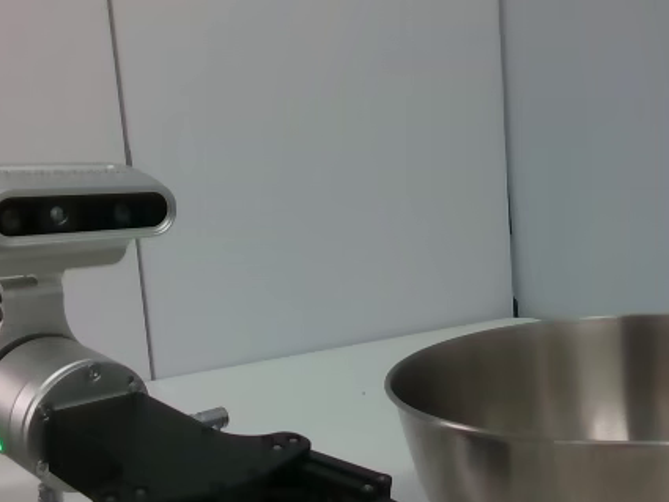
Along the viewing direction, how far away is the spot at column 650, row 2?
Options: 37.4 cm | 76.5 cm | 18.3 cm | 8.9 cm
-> 76.5 cm
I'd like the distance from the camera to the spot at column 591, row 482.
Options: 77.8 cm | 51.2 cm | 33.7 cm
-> 33.7 cm
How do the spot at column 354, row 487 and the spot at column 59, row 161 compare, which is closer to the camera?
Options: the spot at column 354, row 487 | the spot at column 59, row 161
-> the spot at column 354, row 487
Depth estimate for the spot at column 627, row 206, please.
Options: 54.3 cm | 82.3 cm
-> 82.3 cm
